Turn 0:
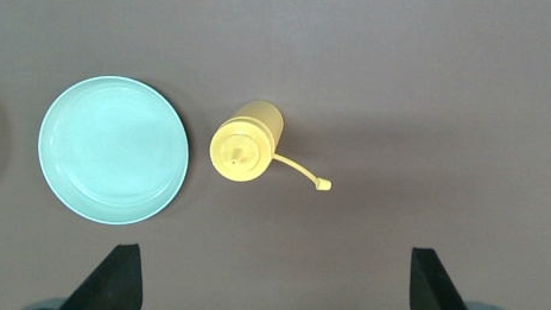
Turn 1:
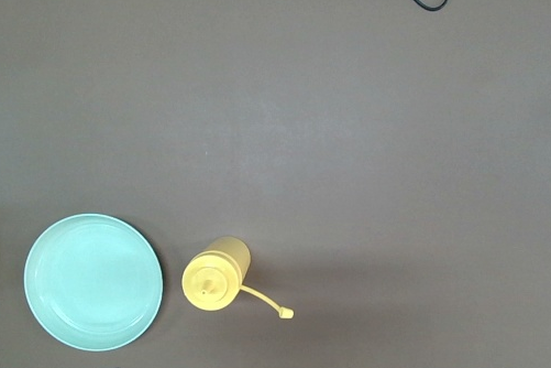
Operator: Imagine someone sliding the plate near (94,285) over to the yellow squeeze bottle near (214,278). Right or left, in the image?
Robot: right
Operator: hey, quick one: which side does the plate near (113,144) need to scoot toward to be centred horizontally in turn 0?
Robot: right
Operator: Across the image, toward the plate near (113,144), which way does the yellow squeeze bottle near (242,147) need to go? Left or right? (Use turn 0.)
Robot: left
